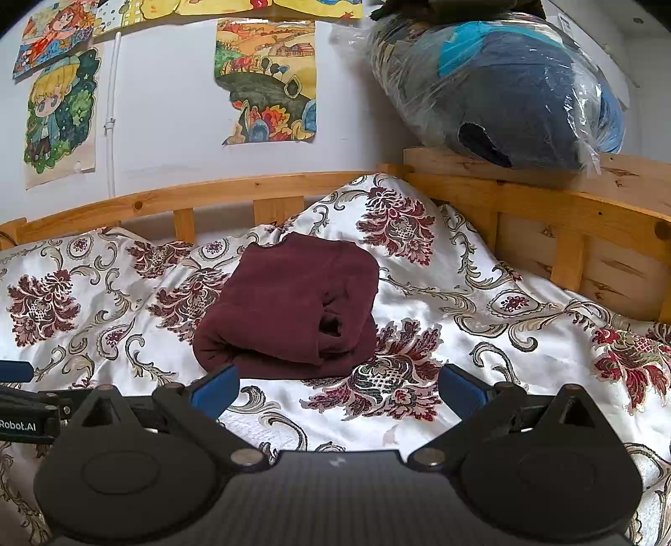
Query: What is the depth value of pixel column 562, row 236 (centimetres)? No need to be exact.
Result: 36 centimetres
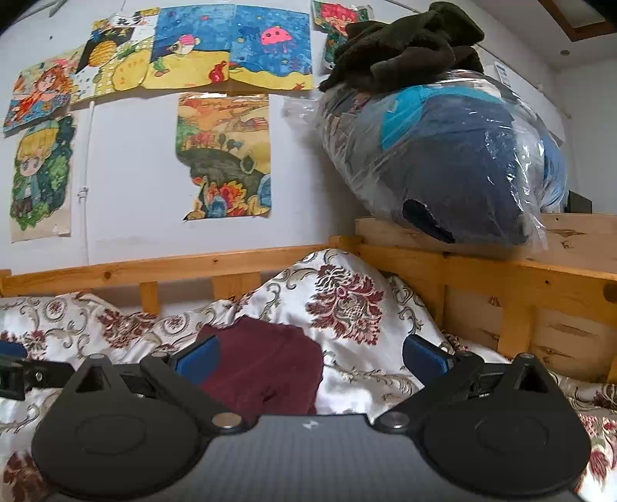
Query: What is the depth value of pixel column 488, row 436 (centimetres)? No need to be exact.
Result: 4 centimetres
